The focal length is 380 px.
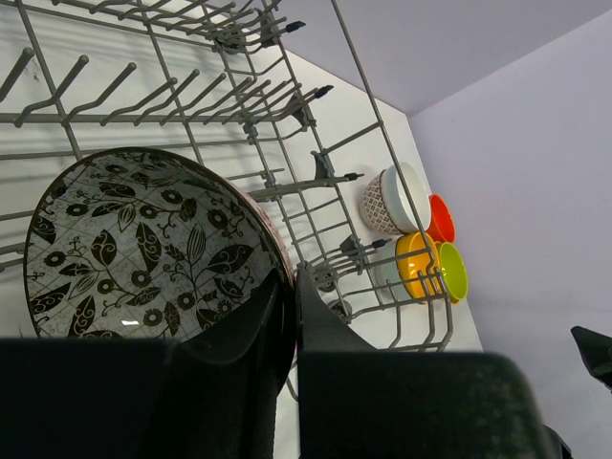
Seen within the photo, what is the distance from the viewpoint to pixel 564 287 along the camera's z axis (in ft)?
2.682

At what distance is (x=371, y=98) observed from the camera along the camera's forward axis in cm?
40.1

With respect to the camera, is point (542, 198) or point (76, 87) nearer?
point (76, 87)

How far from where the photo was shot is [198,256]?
18.1cm

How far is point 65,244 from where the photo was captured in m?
0.169

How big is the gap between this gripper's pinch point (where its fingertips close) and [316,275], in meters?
0.277

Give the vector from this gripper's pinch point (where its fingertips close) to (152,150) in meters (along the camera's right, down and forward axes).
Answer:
(-0.052, -0.048, -0.008)

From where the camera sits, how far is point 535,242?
2.790 feet

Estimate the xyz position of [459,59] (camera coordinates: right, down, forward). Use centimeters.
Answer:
(33.1, -36.8, 79.3)

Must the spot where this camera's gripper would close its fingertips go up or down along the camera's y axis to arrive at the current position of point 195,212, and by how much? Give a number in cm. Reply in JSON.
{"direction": "up", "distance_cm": 2.6}

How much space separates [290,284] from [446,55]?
2.614ft

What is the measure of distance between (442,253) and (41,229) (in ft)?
2.336

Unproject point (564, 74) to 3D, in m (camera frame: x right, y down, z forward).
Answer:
(0.567, -0.345, 0.808)

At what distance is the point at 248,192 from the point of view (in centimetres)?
42.4

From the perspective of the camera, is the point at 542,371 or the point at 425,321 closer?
the point at 425,321

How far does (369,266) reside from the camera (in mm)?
461

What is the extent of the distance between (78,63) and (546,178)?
918mm

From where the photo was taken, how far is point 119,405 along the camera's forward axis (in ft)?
0.101

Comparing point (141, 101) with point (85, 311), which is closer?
point (85, 311)

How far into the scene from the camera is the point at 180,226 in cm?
17.7

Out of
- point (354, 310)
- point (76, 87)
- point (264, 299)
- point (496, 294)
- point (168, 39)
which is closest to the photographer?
point (264, 299)

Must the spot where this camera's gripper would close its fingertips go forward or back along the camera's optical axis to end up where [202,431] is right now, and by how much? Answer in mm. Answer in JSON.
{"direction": "back", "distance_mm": 108}

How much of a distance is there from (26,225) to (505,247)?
923 millimetres

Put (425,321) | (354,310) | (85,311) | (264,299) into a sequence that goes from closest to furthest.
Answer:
(264,299) < (85,311) < (354,310) < (425,321)

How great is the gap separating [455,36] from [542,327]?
0.657 metres

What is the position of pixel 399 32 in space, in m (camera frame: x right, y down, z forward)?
(0.165, -0.349, 0.648)

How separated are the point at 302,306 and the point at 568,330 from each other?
0.941m
